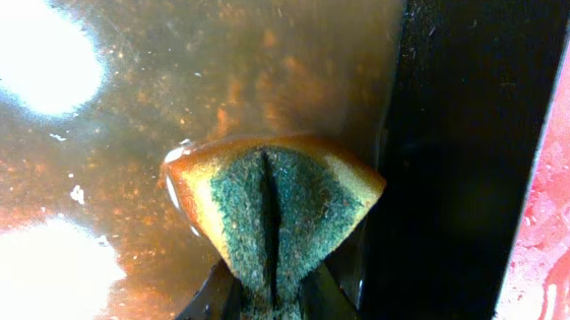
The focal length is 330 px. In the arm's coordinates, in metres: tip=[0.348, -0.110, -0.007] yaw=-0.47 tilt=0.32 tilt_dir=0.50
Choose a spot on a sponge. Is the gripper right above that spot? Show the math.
Sponge: pixel (277, 194)
Where the gripper would land: (270, 254)
Gap right in the image ≈ -0.001 m
Gap up in the image ≈ 0.024 m
Image right, in the arm's axes = (cos(yaw), sin(yaw)) = (cos(-0.47), sin(-0.47)) = (0.892, -0.453)
Image up, in the arm's axes = (-sin(yaw), cos(yaw)) = (0.453, 0.892)
Move = gap right * image right + gap up * image up = -0.001 * (0.892, -0.453) + 0.024 * (0.453, 0.892) = (0.010, 0.022) m
New position = tip + move = (0.348, -0.110) + (0.010, 0.022) = (0.358, -0.088) m
Distance to move = sqrt(0.010^2 + 0.022^2) = 0.024 m
Lined up (within 0.02 m)? 0.024 >= 0.02, so no
